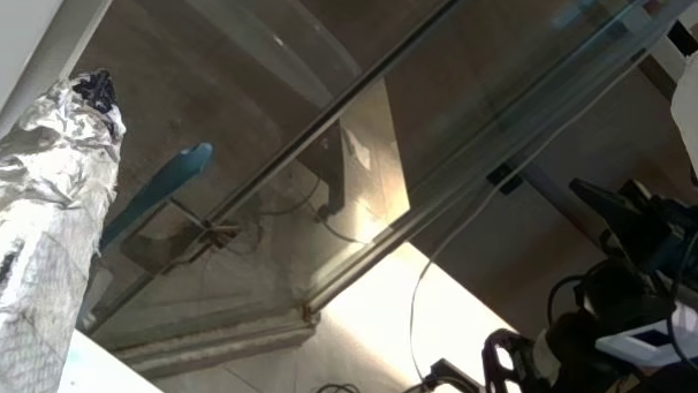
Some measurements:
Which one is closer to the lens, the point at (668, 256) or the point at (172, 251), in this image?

point at (668, 256)

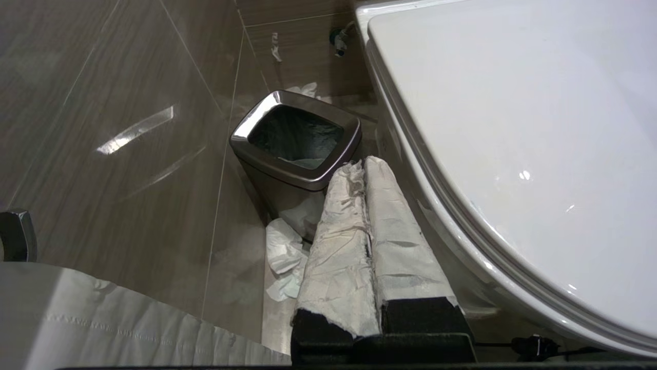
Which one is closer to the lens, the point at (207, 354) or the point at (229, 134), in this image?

point at (207, 354)

